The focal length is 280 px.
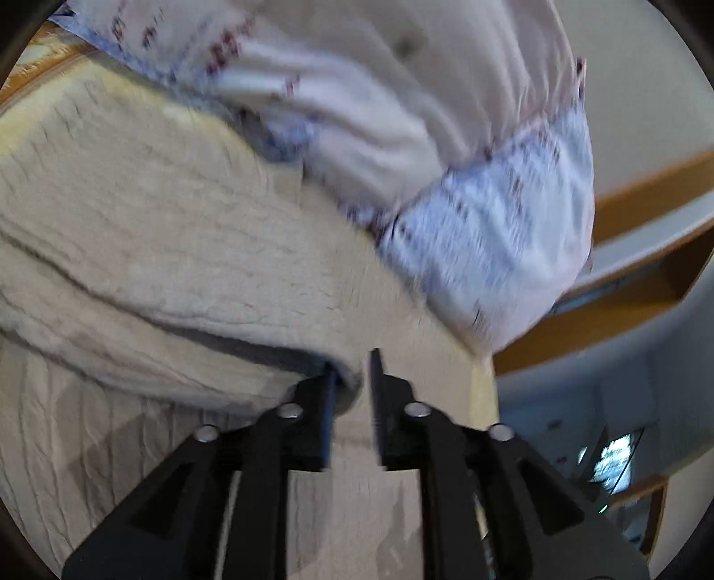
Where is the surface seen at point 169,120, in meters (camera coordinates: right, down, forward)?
(-0.121, -0.111, 0.121)

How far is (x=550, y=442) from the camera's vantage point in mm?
2962

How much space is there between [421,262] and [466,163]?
0.408ft

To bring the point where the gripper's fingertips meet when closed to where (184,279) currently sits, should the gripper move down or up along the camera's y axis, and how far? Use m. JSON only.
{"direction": "up", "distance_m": 0.040}

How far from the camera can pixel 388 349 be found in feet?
0.81

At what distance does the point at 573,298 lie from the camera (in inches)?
53.98

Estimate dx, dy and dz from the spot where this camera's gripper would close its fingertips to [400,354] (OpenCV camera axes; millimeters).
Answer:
(44, 27, 131)

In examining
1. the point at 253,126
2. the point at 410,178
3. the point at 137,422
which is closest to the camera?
the point at 137,422

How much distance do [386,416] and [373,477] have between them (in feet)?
0.44

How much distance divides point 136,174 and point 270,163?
0.355ft

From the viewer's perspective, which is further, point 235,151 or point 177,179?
point 235,151

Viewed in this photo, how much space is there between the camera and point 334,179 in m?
0.21

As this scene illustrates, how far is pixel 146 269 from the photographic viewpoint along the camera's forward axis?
96mm

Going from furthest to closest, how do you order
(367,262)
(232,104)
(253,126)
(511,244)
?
(511,244), (367,262), (253,126), (232,104)

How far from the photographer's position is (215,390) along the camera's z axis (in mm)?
110

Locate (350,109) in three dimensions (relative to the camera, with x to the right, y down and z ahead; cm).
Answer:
(-0.4, -13.3, 16.9)

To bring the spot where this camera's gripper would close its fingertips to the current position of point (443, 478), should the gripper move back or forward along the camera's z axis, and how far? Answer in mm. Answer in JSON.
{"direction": "back", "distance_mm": 78}

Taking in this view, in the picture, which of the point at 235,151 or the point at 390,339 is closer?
the point at 235,151

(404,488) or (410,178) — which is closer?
(404,488)

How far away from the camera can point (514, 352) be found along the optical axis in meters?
1.52

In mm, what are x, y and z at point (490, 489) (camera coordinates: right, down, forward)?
(37, 55, 54)

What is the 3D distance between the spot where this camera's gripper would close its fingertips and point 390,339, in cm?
12.9

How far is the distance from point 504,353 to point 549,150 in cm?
159.9

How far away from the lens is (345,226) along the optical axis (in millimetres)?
252

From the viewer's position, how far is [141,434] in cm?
7.4

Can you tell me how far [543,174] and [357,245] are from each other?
0.26 meters
